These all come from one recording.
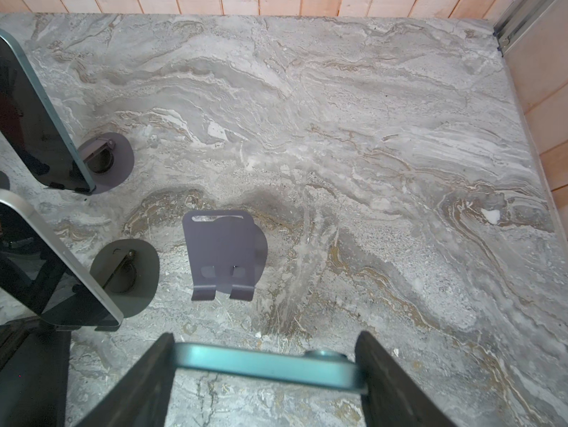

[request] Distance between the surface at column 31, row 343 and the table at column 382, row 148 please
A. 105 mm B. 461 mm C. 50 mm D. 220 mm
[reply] B
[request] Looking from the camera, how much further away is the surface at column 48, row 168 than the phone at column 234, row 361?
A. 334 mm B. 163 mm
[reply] B
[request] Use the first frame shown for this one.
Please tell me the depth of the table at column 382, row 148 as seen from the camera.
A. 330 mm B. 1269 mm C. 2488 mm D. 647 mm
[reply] A
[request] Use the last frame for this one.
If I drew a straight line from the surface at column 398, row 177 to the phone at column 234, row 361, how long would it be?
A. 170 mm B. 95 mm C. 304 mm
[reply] C
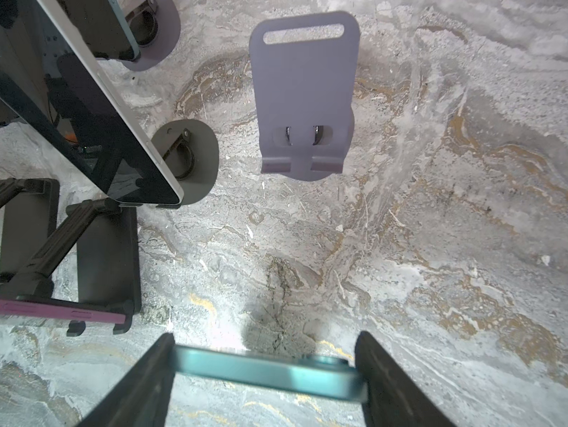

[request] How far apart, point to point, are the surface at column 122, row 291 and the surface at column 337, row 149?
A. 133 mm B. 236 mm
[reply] B
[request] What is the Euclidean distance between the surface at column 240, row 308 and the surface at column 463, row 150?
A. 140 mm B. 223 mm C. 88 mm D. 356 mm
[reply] B
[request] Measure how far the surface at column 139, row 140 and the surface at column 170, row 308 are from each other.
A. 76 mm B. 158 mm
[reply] B
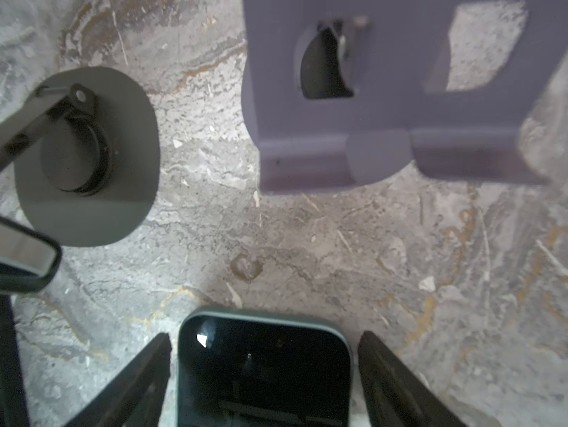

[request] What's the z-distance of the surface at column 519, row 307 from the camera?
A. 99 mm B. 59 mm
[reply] A
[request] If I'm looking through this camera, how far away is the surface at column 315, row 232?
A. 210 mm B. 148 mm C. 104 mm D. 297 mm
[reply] C
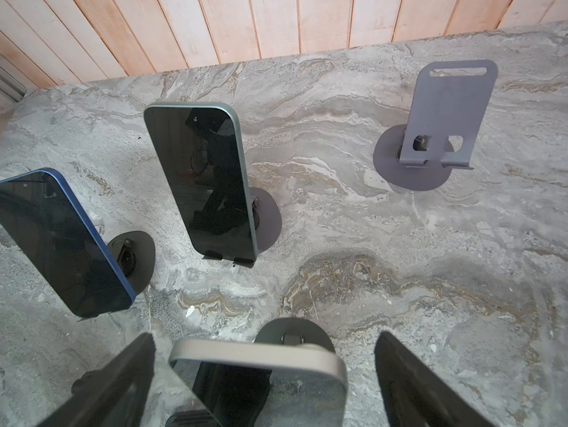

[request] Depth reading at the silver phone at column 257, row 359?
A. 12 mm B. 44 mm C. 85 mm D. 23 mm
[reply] C
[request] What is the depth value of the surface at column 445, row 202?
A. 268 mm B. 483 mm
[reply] A
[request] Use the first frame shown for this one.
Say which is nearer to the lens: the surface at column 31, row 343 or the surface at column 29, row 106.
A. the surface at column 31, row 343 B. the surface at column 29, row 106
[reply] B
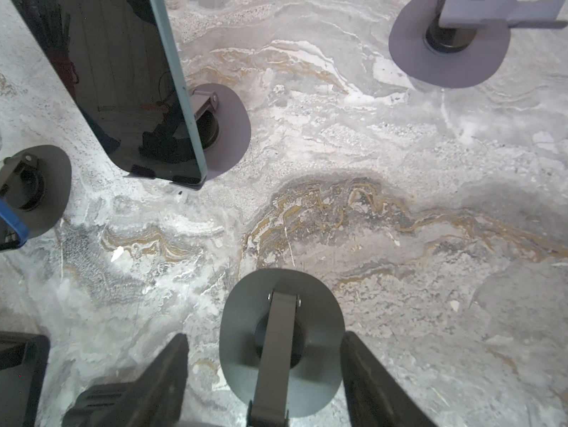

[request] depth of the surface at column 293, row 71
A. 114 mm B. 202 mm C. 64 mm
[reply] B
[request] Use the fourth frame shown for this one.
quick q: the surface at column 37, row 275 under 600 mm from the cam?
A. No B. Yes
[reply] B
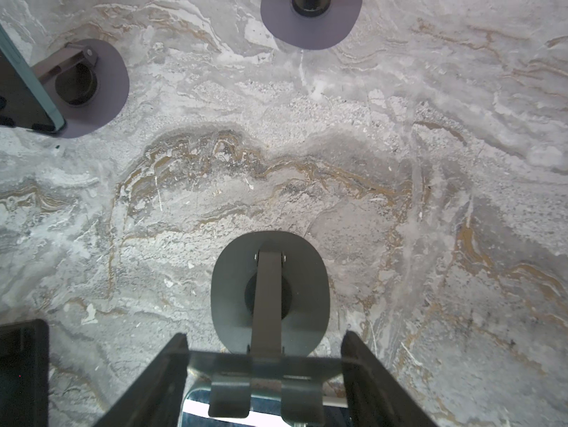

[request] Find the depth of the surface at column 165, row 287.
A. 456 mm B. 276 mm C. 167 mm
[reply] C
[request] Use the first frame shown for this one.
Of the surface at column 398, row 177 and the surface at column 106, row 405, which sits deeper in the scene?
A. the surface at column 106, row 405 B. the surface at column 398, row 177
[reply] B
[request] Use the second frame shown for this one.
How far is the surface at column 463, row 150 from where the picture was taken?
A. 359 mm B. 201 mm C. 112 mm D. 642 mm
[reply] B
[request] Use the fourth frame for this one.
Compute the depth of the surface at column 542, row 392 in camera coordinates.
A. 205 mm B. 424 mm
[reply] A
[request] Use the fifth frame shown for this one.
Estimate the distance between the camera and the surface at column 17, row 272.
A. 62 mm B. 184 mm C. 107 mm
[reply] B
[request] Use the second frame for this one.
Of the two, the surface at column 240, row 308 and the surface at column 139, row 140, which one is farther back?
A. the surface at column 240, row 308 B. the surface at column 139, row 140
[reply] A
